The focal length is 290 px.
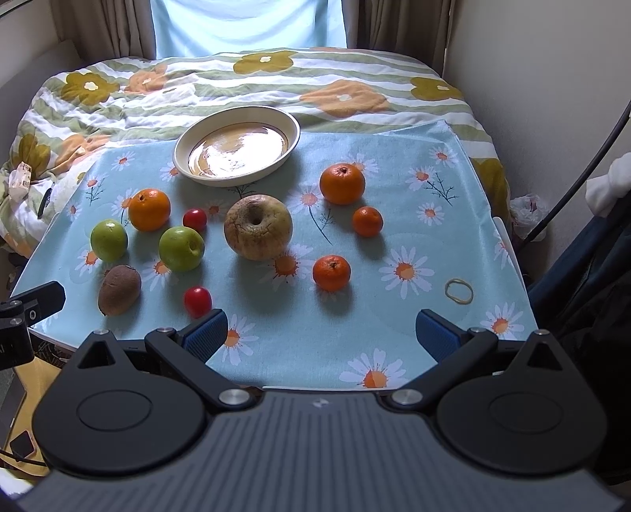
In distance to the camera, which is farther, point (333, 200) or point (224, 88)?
point (224, 88)

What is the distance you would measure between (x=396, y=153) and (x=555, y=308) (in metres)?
0.368

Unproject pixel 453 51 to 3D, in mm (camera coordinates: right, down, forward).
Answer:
(677, -967, 1131)

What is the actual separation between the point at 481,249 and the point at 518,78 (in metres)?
0.857

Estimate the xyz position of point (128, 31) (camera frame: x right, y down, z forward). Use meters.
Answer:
(-1.092, -1.216, 1.075)

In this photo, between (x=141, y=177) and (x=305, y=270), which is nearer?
(x=305, y=270)

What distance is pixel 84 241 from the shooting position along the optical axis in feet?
1.141

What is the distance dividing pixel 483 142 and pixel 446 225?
1.801 ft

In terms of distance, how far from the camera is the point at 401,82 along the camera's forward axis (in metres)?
1.008

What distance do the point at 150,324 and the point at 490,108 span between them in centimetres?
127.8

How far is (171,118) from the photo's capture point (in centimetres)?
87.3

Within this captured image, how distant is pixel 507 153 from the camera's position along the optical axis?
2.948 feet

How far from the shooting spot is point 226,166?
16.56 inches

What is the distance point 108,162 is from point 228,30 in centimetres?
136.5

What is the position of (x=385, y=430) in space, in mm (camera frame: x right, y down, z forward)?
(13, 36, 47)

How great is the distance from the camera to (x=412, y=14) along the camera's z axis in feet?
3.674

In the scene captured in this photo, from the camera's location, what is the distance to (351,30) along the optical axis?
1274 millimetres

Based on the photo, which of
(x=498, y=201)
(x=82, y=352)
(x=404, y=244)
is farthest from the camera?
(x=498, y=201)

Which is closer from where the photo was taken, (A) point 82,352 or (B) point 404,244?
(A) point 82,352

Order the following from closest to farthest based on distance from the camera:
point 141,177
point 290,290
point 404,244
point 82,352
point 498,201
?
point 82,352 → point 290,290 → point 404,244 → point 141,177 → point 498,201

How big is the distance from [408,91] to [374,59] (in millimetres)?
311

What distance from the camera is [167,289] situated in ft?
1.017

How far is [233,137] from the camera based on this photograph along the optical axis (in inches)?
18.23
